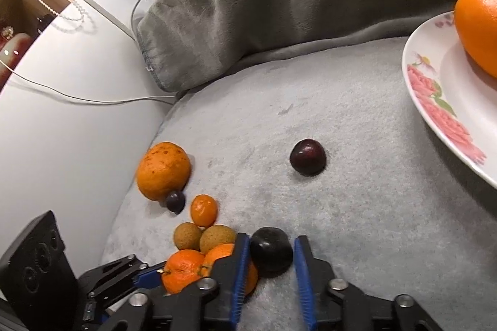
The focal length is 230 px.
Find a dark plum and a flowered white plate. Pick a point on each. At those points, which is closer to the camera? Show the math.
Dark plum: pixel (271, 252), depth ≈ 11.7 cm
Flowered white plate: pixel (450, 125), depth ≈ 7.7 cm
Comparison: 7.7 < 11.7
Closer to the camera: flowered white plate
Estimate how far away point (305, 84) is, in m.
0.195
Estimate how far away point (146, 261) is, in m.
0.216
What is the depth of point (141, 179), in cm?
22.3
